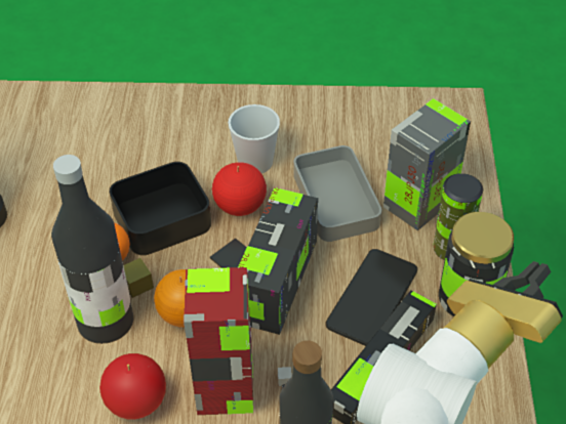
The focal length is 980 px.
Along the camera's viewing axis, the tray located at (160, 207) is 4.7 feet out.
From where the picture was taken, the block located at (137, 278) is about 4.3 feet away.
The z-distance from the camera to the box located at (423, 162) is 4.3 feet.
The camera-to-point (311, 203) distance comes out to 4.4 feet.
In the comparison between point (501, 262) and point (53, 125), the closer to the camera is point (501, 262).
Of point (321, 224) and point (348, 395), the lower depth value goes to point (348, 395).
